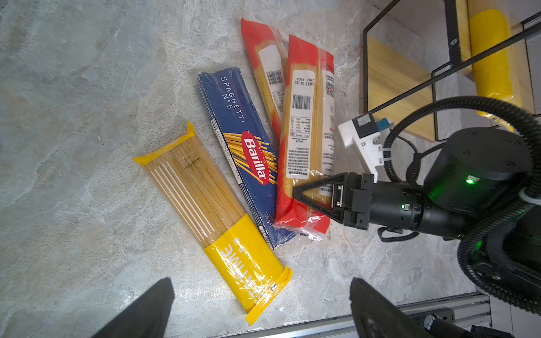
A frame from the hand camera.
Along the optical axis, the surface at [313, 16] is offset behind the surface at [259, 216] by 5.3 in.
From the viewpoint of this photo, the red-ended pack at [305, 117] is 11.9 in away.
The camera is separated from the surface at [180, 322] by 10.1 in.
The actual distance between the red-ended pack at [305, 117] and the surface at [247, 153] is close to 4.3 in.
